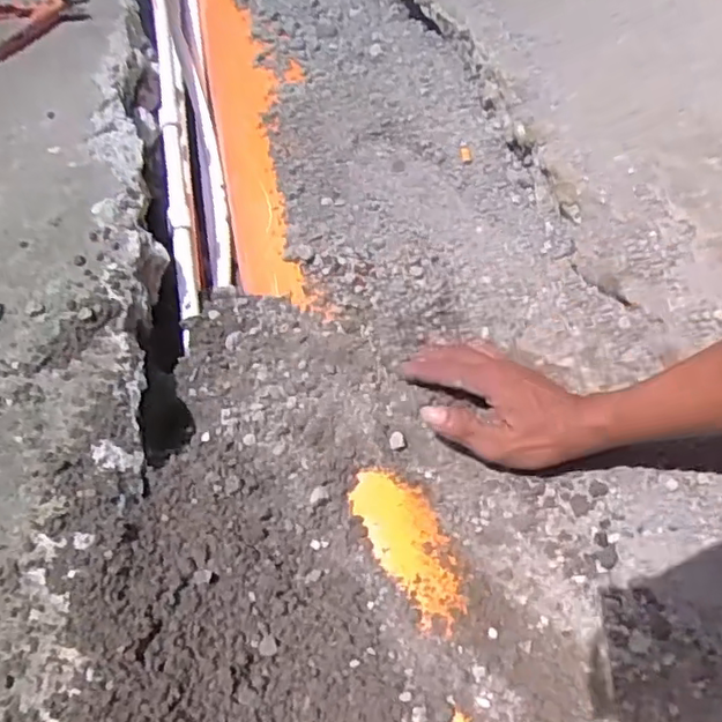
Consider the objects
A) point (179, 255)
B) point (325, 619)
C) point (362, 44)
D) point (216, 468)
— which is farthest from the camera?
point (362, 44)

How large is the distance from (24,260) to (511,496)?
497 millimetres

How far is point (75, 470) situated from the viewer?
52.6 cm

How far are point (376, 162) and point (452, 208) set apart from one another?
0.12m

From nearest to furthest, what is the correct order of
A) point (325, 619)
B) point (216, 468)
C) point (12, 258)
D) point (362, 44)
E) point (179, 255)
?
point (325, 619)
point (216, 468)
point (12, 258)
point (179, 255)
point (362, 44)

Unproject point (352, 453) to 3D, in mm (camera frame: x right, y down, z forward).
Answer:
(-6, 73, 571)

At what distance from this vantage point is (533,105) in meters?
0.77

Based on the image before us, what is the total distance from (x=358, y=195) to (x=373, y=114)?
15.1 cm

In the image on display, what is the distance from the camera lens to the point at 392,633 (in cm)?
48.6

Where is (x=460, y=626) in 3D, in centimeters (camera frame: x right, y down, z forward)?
(6.7, 17.9, 48.6)

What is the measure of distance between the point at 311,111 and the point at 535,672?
2.253 ft

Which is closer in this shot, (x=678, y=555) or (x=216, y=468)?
(x=678, y=555)

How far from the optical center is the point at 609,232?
0.65 meters

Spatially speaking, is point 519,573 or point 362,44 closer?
point 519,573

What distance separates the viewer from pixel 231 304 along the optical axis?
2.501ft

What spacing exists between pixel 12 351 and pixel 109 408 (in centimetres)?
11.9

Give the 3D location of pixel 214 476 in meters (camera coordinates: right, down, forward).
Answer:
(-0.115, 0.091, 0.566)

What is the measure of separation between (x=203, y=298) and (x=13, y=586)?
0.40 metres

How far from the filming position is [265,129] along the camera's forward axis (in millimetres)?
898

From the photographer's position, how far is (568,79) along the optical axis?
78.0 centimetres

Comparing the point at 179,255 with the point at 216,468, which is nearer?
the point at 216,468

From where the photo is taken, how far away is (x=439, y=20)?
95.9 cm

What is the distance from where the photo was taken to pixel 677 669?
469 mm
